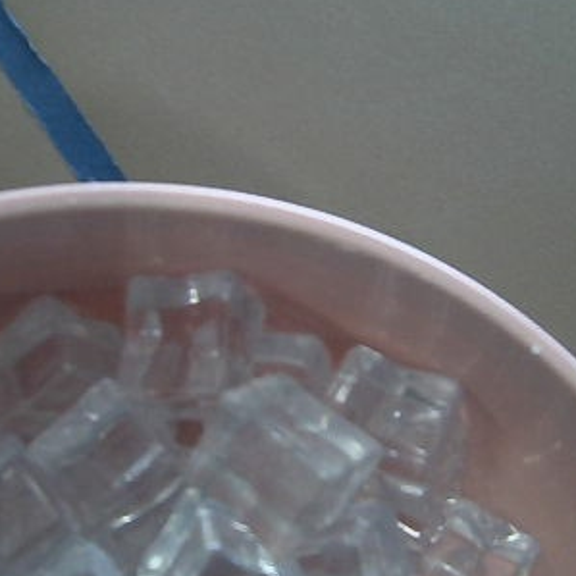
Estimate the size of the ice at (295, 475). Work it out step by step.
Physical size ≈ 2.8 cm
Edge pixels: (211, 414), (342, 509)
Size in the image = √((342 − 211)² + (509 − 414)²) = 162 px
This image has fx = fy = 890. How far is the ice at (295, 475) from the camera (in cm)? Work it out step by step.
Distance from the camera = focal length × physical size / size in the image = 890 × 2.8 / 162 = 15.4 cm
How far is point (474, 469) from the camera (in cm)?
17.8
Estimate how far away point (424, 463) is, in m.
0.164
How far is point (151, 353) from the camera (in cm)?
16.9
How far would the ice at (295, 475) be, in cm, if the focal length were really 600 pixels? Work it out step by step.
Distance from the camera = focal length × physical size / size in the image = 600 × 2.8 / 162 = 10.4 cm
